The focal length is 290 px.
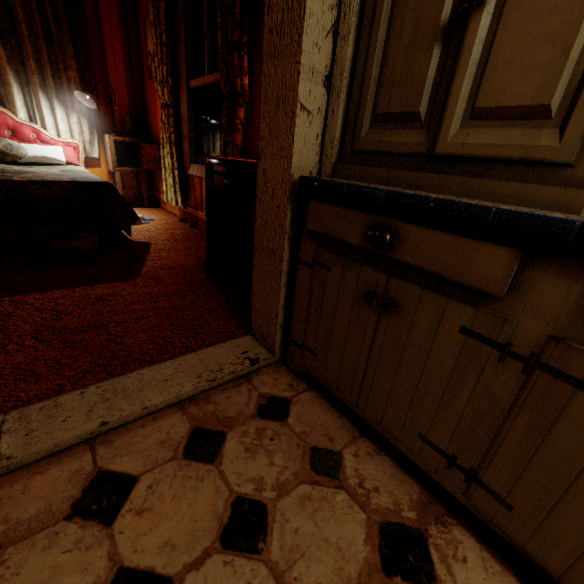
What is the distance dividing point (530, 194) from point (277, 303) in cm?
87

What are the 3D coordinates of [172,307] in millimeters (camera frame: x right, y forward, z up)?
(-709, 1725, -89)

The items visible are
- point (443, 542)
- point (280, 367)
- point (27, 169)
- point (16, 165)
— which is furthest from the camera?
point (16, 165)

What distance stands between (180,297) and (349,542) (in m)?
1.51

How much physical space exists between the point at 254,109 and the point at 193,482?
2.35m

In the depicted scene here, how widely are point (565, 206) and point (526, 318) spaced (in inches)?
10.0

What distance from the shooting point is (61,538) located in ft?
2.25

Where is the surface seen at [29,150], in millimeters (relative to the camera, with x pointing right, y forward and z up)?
(-2888, 3215, 1562)

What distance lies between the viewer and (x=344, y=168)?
3.39 feet

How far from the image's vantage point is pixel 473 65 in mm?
690

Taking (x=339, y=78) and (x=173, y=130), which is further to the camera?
(x=173, y=130)

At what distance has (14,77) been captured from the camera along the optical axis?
3188mm

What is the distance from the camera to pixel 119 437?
3.07 ft

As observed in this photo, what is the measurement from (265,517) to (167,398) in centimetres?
53

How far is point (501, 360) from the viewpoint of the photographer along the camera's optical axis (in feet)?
2.08

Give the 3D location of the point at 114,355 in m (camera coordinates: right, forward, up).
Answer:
(-0.78, 1.29, -0.28)

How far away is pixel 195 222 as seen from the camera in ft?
11.4

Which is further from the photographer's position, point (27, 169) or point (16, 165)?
point (16, 165)

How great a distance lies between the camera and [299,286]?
1139mm

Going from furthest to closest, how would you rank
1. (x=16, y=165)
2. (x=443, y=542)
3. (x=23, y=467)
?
1. (x=16, y=165)
2. (x=23, y=467)
3. (x=443, y=542)

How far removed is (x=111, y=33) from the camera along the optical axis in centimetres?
364

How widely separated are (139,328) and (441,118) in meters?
1.52
